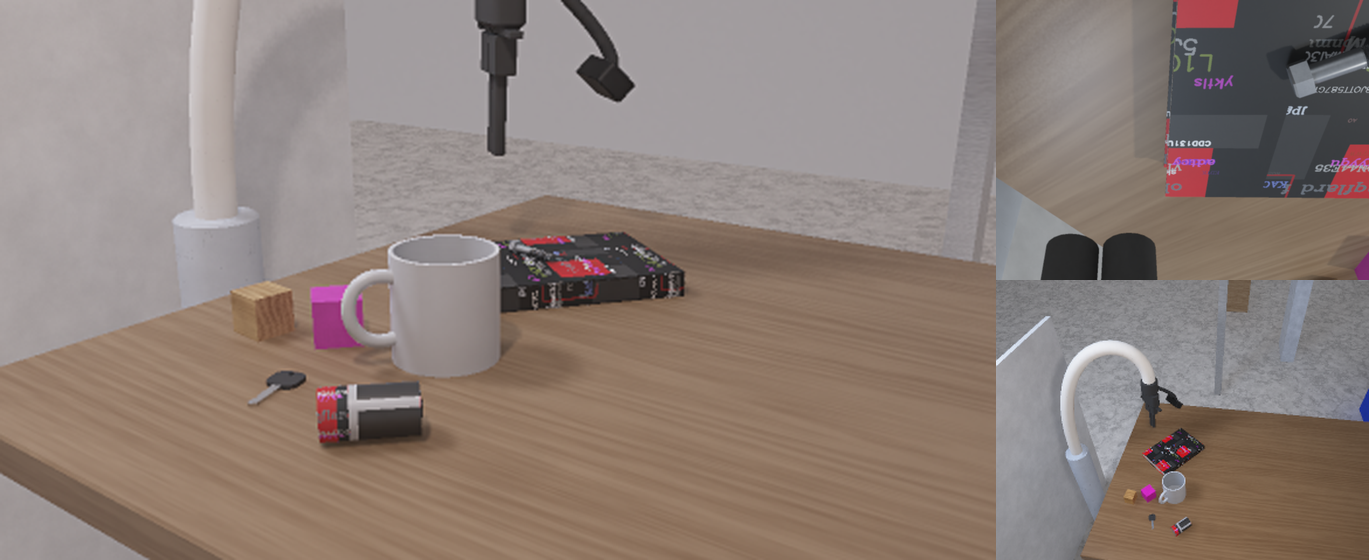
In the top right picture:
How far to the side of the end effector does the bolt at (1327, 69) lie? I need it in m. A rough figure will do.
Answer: right 0.08 metres
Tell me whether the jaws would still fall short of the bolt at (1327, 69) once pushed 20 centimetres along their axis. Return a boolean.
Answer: false
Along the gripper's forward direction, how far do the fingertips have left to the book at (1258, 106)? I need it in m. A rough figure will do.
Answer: roughly 0.08 metres
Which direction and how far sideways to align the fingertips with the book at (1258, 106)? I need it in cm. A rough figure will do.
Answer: right 6 centimetres
